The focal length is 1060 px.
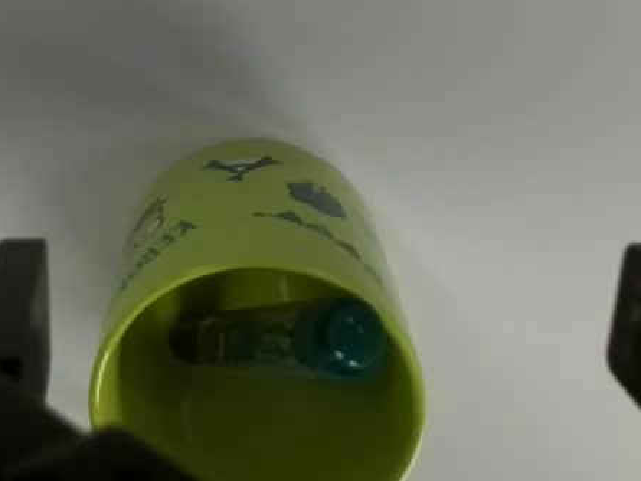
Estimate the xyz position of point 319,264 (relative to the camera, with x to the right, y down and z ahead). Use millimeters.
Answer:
(-1, 6, 261)

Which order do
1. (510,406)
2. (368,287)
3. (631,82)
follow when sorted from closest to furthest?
(368,287)
(631,82)
(510,406)

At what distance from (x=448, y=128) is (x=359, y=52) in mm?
38

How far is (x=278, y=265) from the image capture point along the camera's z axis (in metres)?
0.257

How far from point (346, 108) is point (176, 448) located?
0.119 meters

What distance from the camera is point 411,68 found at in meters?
0.338

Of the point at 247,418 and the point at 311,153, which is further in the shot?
the point at 311,153

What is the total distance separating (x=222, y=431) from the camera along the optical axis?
312 mm

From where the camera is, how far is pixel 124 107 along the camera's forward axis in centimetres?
33.6

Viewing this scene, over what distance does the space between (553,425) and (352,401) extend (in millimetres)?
120

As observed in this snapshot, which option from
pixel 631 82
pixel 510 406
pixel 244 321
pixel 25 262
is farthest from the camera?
pixel 510 406

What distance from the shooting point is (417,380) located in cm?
27.2

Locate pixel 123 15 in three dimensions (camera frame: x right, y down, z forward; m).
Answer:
(-0.062, -0.071, 0.324)

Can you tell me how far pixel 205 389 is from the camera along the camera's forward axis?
0.326 meters

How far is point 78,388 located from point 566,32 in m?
0.204

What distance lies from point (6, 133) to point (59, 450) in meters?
0.259

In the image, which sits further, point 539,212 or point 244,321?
point 539,212

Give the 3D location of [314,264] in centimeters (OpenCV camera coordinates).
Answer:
(-0.2, 0.6, 26.1)

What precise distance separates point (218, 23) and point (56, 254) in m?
0.098

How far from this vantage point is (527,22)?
1.097 ft

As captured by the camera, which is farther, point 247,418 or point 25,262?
point 247,418

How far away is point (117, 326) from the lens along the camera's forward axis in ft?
0.865

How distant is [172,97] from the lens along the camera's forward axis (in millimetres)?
336
